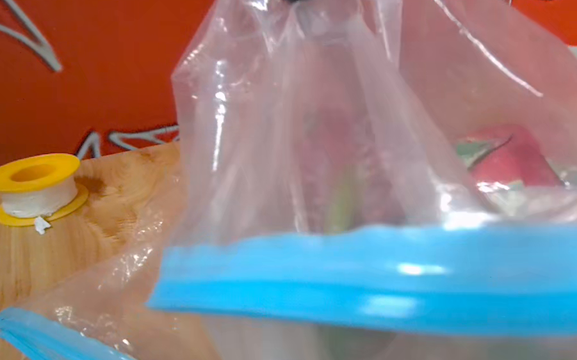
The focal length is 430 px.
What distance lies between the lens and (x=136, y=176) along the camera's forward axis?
15.41 inches

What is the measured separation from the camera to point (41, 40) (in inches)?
16.45

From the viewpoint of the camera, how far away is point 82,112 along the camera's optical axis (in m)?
0.455

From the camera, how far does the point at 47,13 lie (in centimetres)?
41.2

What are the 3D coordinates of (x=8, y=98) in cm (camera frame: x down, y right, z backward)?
(-6.9, -24.4, -42.5)

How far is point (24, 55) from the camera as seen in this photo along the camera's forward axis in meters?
0.417

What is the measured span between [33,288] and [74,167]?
0.104 metres

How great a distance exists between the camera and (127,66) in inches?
17.95

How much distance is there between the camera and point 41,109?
0.439m

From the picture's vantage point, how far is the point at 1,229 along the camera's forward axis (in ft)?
1.078

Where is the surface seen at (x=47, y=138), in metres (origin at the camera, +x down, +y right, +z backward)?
(-0.038, -0.224, -0.450)

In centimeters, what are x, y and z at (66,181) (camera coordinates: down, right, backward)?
(0.0, -15.7, -34.2)

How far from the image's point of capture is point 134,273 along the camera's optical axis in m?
0.272
